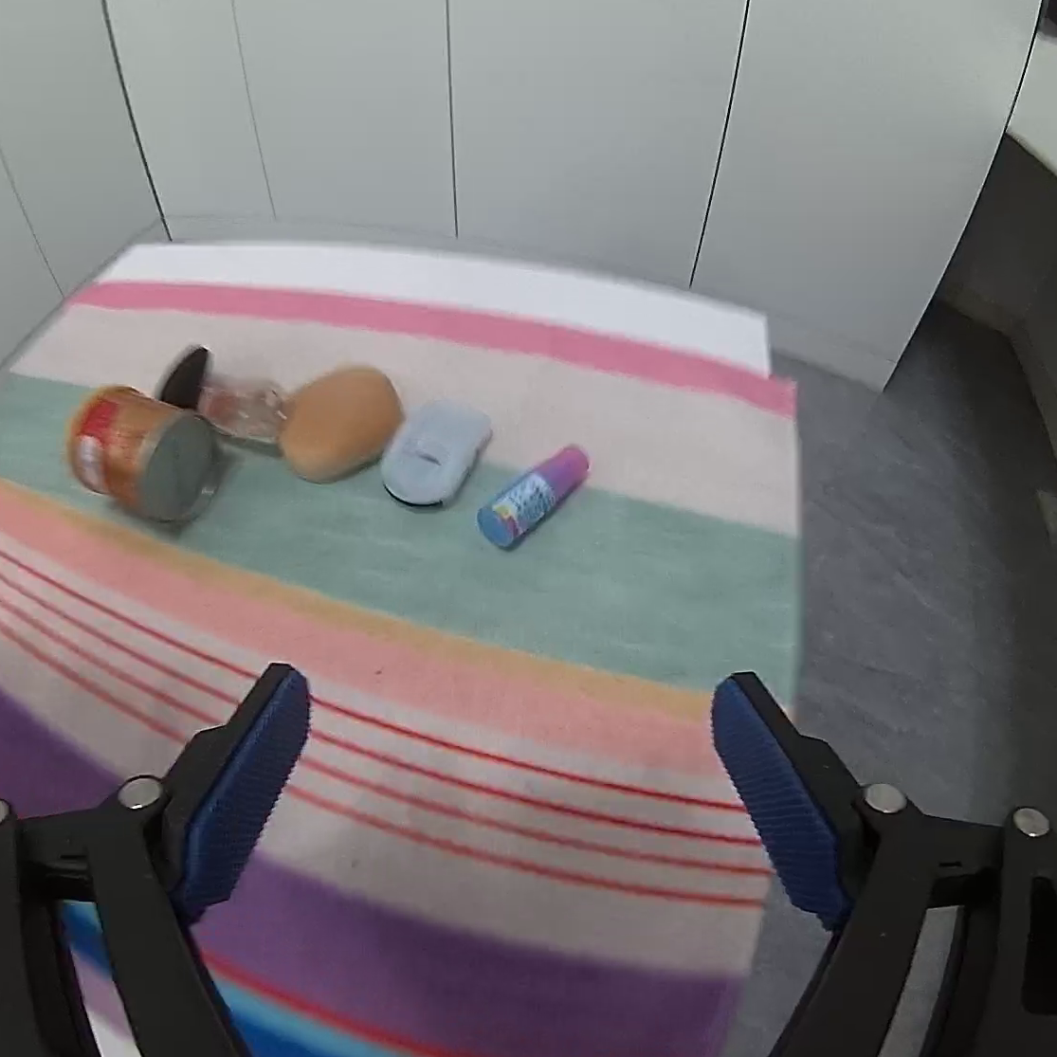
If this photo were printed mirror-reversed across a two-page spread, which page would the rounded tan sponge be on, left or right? Right
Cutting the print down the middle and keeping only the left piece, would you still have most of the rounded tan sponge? Yes
